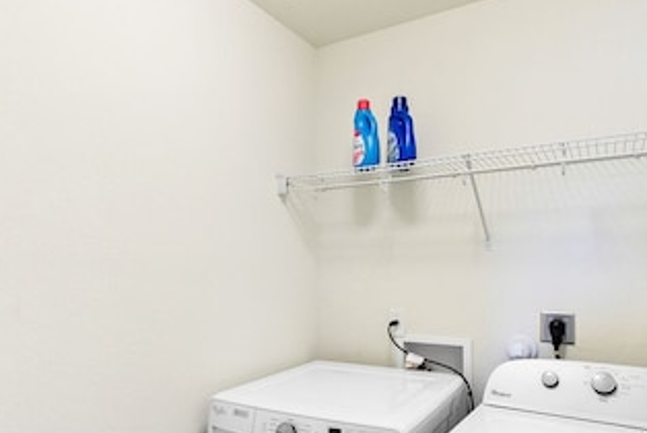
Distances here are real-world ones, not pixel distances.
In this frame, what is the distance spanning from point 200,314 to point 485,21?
1.57 meters

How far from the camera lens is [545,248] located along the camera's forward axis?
179 centimetres

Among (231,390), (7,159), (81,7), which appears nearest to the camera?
(7,159)

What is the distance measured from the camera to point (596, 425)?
55.3 inches

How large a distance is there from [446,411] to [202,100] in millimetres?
1330

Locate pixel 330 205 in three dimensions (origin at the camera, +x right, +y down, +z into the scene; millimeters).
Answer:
(30, -34, 2272)

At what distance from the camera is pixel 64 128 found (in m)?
1.28

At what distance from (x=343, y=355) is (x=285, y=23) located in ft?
4.87

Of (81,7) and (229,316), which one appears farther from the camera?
(229,316)

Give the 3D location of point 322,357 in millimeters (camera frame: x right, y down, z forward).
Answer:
(-8, 679, 2238)

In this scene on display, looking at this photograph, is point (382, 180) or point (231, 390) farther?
point (382, 180)

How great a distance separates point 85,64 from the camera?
135cm

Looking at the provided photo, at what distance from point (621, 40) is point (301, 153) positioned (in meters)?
1.27

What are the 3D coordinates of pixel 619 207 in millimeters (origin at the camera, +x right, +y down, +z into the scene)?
(1006, -18, 1693)

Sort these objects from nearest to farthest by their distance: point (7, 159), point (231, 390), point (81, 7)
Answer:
point (7, 159)
point (81, 7)
point (231, 390)

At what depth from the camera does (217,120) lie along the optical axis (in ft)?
5.87

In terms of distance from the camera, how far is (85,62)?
53.3 inches

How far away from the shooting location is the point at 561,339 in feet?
5.57

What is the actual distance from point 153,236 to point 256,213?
521 millimetres

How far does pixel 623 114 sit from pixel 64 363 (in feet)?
6.24

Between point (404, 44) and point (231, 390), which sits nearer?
point (231, 390)

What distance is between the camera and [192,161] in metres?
1.66

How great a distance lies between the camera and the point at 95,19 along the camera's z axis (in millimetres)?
1399
